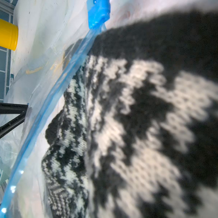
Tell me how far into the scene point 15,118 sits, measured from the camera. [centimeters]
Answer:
Depth: 26.1cm.
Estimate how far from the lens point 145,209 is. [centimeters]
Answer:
Roughly 4.7cm.
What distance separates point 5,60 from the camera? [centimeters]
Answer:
The depth is 64.9cm.
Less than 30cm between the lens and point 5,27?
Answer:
no
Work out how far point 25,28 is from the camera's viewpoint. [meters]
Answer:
It's roughly 0.453m from the lens.
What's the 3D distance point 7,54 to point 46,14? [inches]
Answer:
Approximately 18.3in.
